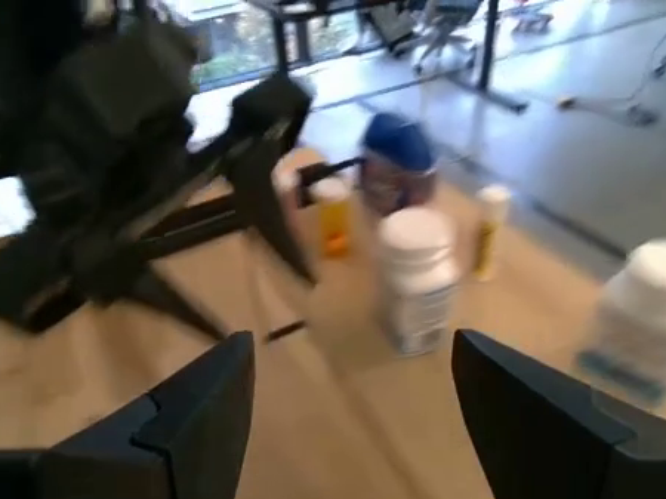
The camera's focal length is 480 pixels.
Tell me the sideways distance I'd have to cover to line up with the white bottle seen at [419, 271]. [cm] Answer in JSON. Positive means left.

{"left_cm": -4.7}

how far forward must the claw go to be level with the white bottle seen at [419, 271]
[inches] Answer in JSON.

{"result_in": 6.0}

